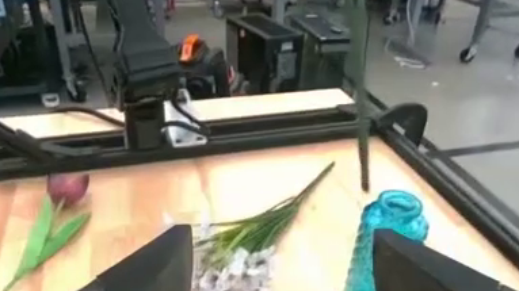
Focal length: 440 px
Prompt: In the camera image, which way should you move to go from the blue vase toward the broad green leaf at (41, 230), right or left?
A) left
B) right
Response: A)

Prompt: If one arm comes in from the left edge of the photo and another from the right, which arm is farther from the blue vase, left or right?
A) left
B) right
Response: A)

